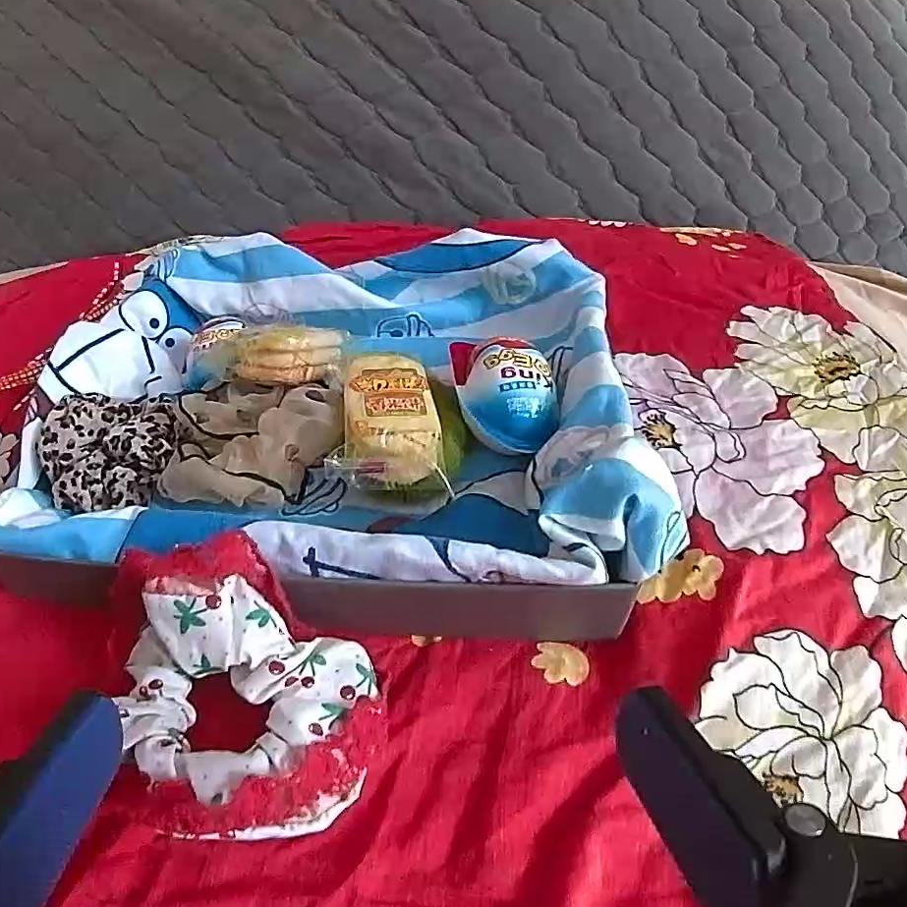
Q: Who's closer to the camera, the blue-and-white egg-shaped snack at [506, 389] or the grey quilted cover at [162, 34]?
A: blue-and-white egg-shaped snack
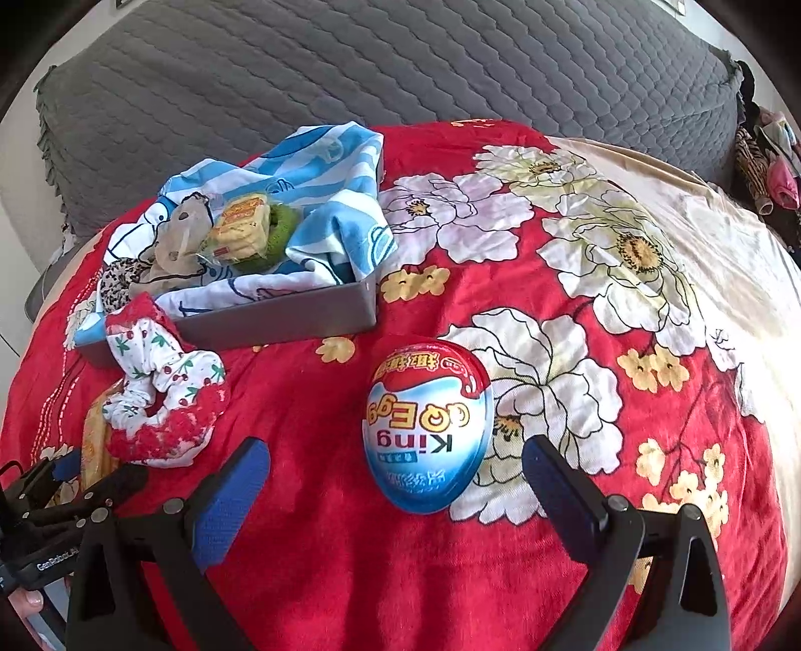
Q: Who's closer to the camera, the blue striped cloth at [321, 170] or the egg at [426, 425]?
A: egg
